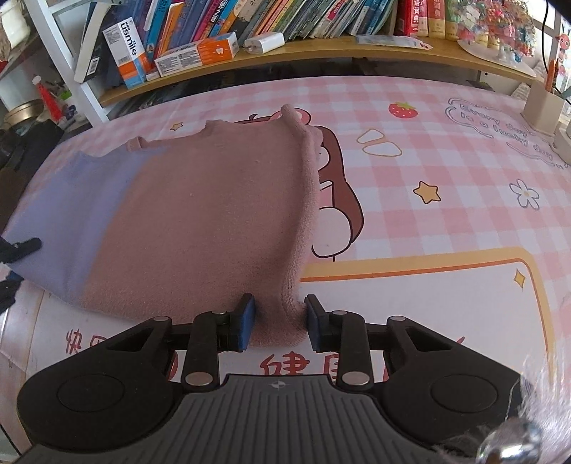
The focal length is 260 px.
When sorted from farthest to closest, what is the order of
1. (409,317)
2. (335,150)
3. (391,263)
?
(335,150)
(391,263)
(409,317)

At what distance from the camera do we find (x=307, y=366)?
0.149 metres

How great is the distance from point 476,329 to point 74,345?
1.074ft

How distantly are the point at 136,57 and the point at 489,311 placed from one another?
61.2cm

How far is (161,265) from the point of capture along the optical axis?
7.10 inches

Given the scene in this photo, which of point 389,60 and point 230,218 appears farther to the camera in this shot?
point 389,60

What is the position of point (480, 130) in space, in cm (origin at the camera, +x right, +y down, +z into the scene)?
(25.2, -13.3, 23.7)

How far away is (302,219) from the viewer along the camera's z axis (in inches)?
6.80

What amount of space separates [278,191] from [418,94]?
276 millimetres

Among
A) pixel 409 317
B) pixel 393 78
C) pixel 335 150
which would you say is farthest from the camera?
pixel 393 78

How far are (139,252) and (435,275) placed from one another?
0.719ft

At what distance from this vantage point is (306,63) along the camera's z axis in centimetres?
55.4

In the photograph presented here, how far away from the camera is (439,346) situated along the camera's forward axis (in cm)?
6.6

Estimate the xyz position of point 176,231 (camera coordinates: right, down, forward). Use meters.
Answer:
(-0.075, -0.005, 0.194)

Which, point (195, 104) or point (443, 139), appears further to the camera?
point (195, 104)

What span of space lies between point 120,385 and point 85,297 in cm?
17.9

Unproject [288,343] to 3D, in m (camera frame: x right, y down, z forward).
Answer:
(0.008, 0.063, 0.151)

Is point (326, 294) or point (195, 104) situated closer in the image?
point (326, 294)

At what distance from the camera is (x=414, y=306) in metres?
0.155

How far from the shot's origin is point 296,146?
21.2cm

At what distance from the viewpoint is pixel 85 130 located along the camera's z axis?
0.478 m

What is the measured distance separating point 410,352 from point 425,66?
643 millimetres

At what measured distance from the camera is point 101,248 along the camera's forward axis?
19.3 cm
